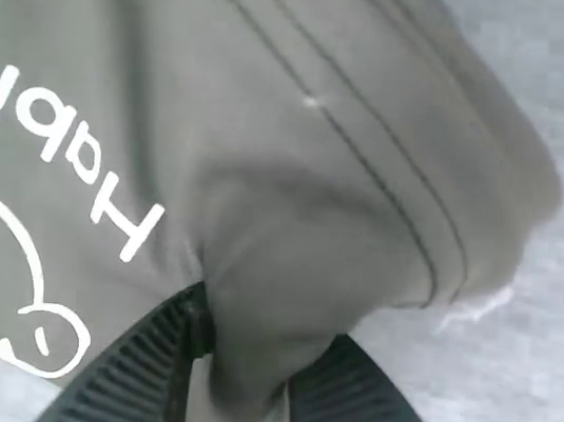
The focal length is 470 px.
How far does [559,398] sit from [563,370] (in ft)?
0.047

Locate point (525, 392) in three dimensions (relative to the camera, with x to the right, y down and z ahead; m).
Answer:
(0.098, 0.073, 0.192)

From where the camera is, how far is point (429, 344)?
18.2cm

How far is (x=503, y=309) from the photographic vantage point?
0.579 ft

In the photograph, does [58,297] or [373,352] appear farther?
[373,352]

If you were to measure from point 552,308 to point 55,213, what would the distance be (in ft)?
0.582

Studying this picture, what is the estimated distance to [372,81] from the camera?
0.437 feet

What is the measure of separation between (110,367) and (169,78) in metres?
0.081

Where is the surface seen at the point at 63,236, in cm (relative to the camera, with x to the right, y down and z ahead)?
(-7.1, 0.8, 15.4)

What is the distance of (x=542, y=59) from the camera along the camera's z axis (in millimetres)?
144

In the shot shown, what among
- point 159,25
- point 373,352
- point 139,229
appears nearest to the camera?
point 159,25

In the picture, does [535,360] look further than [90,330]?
Yes

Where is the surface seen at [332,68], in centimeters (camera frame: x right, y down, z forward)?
(1.4, -3.9, 13.3)

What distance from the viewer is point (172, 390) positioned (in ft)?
0.303

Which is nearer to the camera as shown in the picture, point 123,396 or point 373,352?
point 123,396

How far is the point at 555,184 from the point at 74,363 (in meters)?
0.175

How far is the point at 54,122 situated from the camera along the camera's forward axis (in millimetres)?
141

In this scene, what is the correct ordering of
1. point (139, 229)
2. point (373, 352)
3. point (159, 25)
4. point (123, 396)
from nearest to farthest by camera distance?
1. point (123, 396)
2. point (159, 25)
3. point (139, 229)
4. point (373, 352)

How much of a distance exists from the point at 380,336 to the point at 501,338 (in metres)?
0.046

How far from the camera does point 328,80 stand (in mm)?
134

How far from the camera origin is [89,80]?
13.7cm

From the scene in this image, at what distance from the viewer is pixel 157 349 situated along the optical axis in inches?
4.03
